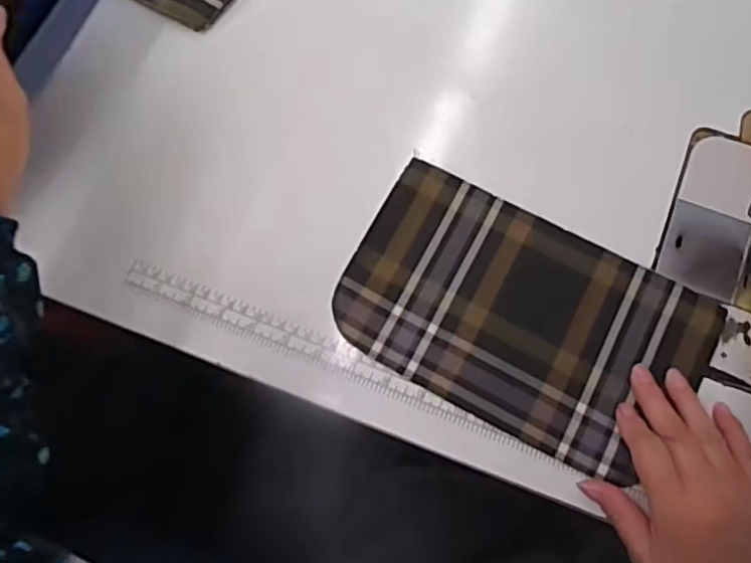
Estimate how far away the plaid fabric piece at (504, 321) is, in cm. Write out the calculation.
Edges: (371, 225), (697, 387)
True size ≈ 25.3 cm
Size in the image = √((697 - 371)² + (387 - 225)²) = 364 px
Focal length ≈ 620 px
Distance = focal length · true size / size in the image = 620 · 25.3 / 364 = 43.1 cm
